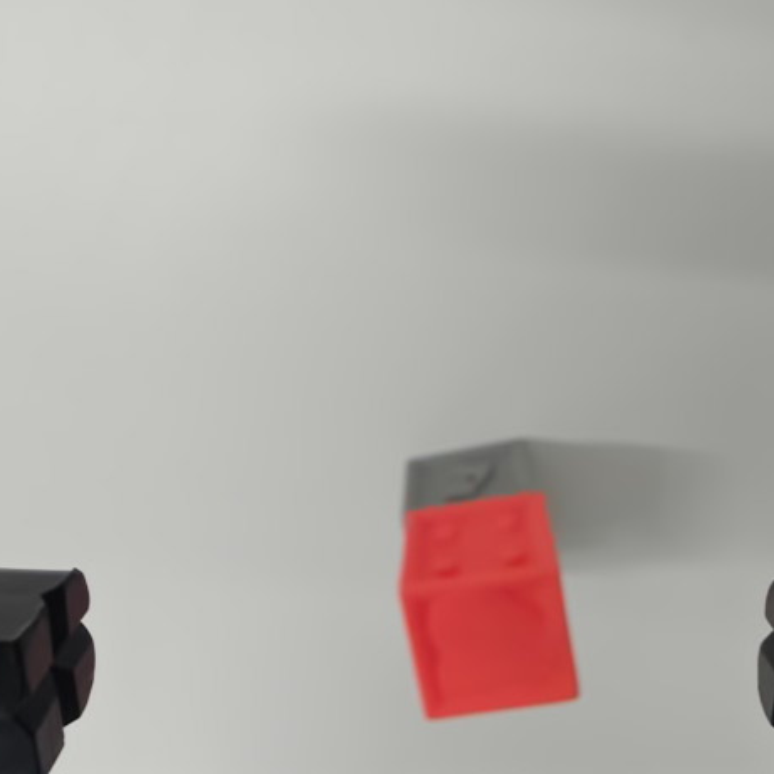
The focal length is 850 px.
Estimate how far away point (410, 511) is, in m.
0.338
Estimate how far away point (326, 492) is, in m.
0.388
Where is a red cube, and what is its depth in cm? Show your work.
Position in the image: (482, 585)
Opposite edges: (467, 502), (501, 709)
Span in the image = √((501 - 467)² + (709 - 502)²) = 210 px
Physical span ≈ 7.4 cm
Depth = focal length × physical span / span in the image = 850 × 7.4 / 210 = 30.0 cm
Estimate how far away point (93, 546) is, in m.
0.398
